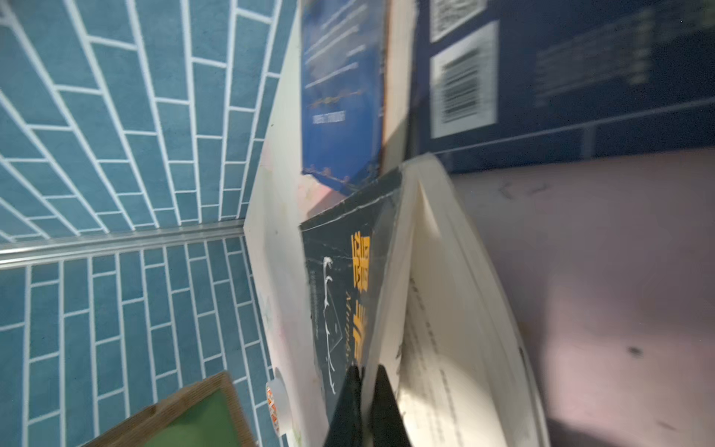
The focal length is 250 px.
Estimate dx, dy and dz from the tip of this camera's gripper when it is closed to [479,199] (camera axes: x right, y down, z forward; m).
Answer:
(0.052, -0.063, 0.014)

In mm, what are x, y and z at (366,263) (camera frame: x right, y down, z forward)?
(3, 14, 107)

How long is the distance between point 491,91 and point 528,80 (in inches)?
0.50

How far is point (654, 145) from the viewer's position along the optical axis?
0.212 ft

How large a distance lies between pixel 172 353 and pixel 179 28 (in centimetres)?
54.5

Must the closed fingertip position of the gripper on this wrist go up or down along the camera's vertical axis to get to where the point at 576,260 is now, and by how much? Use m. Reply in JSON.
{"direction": "up", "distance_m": 0.041}

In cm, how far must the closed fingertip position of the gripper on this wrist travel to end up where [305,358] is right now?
28.9

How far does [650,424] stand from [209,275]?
69.0 centimetres

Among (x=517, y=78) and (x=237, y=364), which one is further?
(x=237, y=364)

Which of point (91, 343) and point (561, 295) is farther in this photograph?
point (91, 343)

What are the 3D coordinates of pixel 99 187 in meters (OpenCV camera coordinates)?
(-0.418, -0.062, 0.402)

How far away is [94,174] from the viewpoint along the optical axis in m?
0.377

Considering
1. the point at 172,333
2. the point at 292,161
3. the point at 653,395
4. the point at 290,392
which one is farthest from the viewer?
the point at 172,333

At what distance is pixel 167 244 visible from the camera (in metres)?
0.580

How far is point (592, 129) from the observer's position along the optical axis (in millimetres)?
74

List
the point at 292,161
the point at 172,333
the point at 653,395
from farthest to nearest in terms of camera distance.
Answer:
the point at 172,333 → the point at 292,161 → the point at 653,395

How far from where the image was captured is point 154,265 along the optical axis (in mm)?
558

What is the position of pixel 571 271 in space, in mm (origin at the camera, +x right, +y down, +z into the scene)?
(72, 13, 85)

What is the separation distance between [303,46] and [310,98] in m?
0.042

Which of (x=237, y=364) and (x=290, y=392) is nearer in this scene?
(x=290, y=392)

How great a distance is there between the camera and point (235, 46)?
28.5 cm

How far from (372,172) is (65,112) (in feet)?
1.259

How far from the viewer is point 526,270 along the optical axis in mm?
97

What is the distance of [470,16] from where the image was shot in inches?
3.83

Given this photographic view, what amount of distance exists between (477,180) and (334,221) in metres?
0.083

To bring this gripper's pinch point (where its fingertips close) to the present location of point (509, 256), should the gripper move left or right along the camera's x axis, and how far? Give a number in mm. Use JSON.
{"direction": "right", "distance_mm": 60}

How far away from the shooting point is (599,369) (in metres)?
0.082
